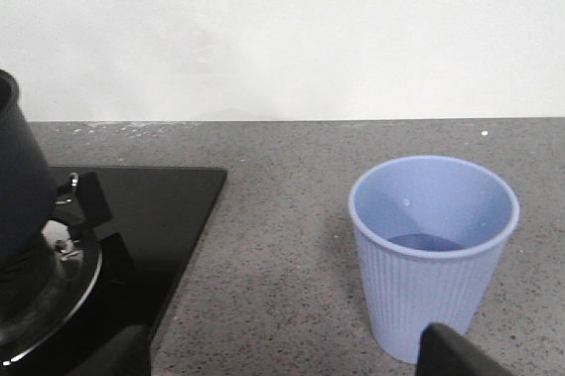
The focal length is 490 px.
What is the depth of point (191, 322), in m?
0.341
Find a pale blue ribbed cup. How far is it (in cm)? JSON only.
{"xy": [435, 217], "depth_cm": 28.2}
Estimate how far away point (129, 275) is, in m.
0.373
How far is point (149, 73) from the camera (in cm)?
52.7
